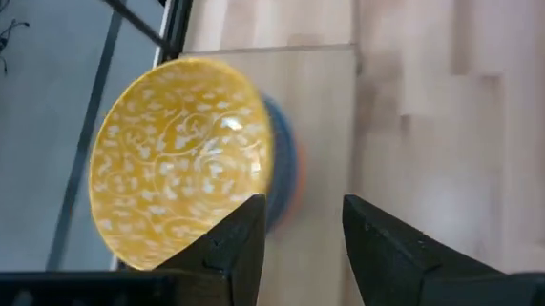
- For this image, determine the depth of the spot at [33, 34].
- 187.6 cm
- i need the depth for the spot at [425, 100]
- 30.6 cm
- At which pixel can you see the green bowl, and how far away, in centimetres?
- no green bowl in view
